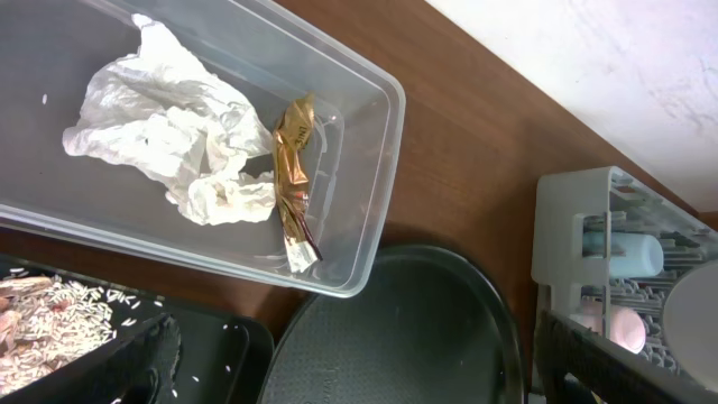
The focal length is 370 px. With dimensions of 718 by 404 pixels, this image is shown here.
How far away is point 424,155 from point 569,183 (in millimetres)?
241

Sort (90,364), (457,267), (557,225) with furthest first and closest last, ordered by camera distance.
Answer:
(557,225) → (457,267) → (90,364)

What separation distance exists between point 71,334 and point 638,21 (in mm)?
675

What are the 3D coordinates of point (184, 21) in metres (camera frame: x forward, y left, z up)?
(0.301, 0.146, 0.151)

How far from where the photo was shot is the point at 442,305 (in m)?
0.437

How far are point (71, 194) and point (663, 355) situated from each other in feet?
2.544

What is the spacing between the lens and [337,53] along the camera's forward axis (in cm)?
29.2

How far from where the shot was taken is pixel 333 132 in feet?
1.257

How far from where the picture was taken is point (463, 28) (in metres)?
0.529

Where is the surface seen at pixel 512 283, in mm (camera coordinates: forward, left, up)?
(516, -217, -114)

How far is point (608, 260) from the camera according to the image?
1.516 feet

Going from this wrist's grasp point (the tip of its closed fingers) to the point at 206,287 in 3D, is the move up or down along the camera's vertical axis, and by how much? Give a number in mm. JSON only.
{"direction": "down", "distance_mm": 39}

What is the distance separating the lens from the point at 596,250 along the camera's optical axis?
483mm

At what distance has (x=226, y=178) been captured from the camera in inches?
11.34

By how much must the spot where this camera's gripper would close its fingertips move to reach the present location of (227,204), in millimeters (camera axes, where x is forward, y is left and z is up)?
(199, 106, 32)

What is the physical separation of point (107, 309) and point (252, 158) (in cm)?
16.4

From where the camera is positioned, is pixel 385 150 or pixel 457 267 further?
pixel 457 267

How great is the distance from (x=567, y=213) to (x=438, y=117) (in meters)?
0.238

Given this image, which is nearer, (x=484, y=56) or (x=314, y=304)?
(x=314, y=304)

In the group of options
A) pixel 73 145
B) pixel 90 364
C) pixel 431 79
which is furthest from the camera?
pixel 431 79

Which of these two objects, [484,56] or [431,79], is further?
[484,56]

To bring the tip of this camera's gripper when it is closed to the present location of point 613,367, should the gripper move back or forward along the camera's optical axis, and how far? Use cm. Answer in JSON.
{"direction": "back", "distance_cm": 2.8}

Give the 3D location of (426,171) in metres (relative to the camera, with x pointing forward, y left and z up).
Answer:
(0.459, -0.084, 0.040)

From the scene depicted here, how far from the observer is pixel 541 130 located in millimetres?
602

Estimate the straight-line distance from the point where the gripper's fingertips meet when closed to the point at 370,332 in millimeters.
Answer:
307

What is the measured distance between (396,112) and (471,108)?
25.5cm

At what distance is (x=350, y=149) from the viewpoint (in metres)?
0.362
